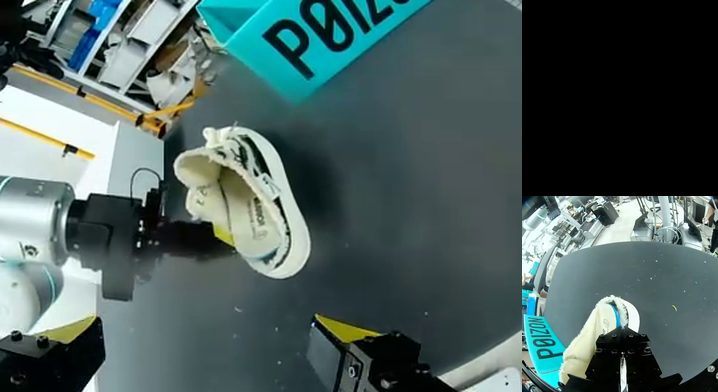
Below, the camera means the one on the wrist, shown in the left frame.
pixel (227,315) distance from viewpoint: 37.3cm
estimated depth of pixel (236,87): 56.9cm
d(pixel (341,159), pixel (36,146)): 207.3cm
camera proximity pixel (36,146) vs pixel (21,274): pixel (21,274)
